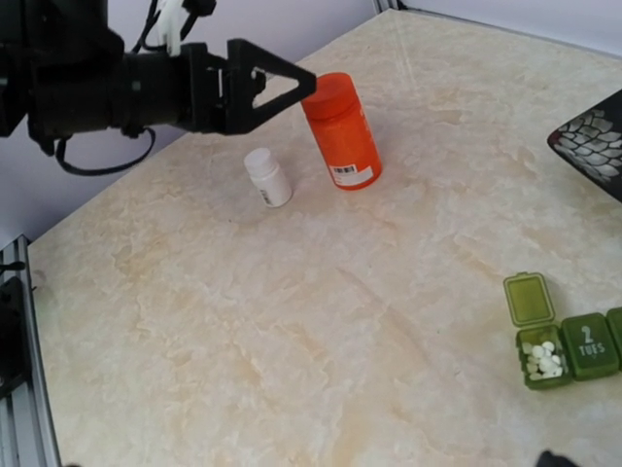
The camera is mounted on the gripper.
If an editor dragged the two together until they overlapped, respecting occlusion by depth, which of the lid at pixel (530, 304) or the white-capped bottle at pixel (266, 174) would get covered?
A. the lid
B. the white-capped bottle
B
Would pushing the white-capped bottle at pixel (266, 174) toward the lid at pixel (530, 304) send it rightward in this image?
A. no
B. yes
B
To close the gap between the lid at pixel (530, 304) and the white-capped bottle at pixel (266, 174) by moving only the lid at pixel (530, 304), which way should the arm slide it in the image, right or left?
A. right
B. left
B
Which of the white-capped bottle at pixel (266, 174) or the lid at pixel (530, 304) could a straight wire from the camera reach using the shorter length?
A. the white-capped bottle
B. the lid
B
